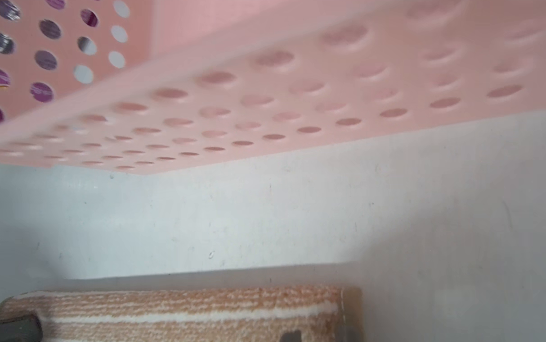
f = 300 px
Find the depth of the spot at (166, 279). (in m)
approximately 0.158 m
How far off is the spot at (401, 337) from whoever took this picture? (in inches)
approximately 4.1 in
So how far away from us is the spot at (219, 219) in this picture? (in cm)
approximately 14.8 cm
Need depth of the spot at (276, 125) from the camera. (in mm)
approximately 99 mm
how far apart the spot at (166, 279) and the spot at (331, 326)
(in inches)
approximately 3.5 in
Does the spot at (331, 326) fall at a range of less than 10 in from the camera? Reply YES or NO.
YES
